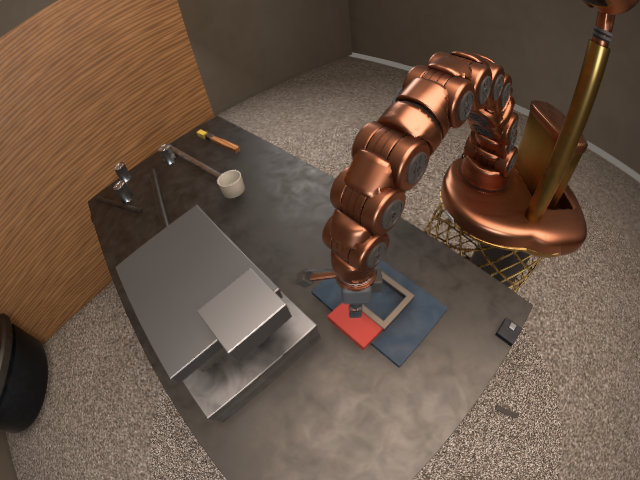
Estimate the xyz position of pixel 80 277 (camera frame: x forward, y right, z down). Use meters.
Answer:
(1.742, -1.739, 0.272)

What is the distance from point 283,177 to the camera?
1.124 metres

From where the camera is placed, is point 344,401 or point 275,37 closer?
point 344,401

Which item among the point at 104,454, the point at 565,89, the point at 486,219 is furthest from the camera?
the point at 565,89

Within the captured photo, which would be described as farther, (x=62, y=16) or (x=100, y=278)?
(x=100, y=278)

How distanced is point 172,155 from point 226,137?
27.5 cm

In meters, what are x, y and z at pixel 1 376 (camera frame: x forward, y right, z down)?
(1.029, -2.006, 0.860)

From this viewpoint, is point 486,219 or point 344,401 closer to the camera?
point 344,401

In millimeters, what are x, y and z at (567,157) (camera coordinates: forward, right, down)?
(539, 583, -194)

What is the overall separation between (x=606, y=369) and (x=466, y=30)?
3746 mm

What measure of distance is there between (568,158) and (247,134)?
1281mm

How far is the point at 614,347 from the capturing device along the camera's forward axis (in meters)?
1.207

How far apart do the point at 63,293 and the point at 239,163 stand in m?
1.760

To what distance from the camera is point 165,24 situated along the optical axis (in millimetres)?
1320

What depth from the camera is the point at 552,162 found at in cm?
58.1

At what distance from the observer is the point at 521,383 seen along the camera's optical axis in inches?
49.40

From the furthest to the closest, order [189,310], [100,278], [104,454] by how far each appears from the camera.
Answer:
[100,278], [104,454], [189,310]

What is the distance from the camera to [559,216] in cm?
72.7

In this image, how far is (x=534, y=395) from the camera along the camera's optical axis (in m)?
1.196

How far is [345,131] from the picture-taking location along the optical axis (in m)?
2.803

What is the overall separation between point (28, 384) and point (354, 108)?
3854mm

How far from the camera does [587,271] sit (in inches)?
61.71

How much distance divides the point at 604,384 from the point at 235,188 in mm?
2225
